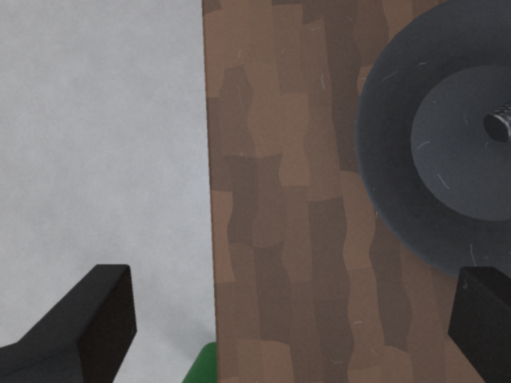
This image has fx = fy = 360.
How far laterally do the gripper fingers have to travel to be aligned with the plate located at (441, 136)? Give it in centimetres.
9.0 cm to the right
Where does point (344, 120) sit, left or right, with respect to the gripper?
Right
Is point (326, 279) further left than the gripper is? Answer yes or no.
No
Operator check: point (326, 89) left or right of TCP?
Right
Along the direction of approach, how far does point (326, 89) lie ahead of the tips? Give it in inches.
5.2 in
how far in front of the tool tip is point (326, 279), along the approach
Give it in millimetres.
94 mm
